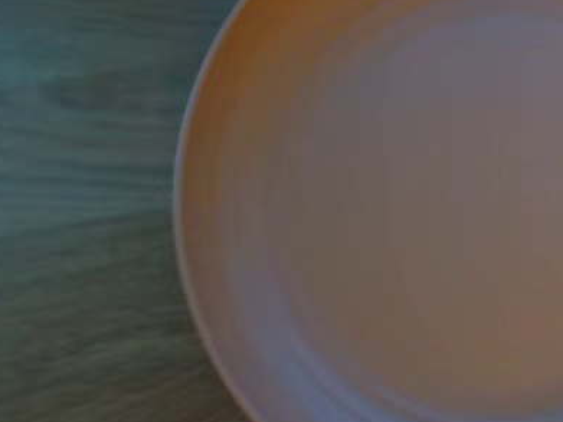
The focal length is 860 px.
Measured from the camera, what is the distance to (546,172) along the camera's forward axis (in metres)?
0.27

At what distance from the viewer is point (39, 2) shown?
32.7cm

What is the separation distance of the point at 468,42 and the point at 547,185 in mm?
53

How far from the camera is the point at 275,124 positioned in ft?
0.95

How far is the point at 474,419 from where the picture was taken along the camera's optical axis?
0.859 ft

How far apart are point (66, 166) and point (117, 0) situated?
0.205ft

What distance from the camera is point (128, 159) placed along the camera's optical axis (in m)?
0.31

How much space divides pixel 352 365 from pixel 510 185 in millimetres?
77

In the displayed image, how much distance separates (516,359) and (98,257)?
0.477 feet

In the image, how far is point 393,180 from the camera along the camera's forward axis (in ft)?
0.92

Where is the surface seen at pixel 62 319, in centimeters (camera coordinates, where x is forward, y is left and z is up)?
(30.5, 7.5, -3.7)

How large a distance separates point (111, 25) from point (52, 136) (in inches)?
1.77

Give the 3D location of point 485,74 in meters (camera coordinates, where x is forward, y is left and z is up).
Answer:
(0.277, -0.066, 0.044)

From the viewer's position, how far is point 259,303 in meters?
0.28

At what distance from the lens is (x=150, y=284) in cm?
29.9

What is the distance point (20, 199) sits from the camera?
0.32 meters

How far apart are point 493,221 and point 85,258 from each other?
0.14 metres

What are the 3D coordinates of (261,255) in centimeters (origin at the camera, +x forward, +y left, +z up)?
(28.3, 0.7, -1.5)
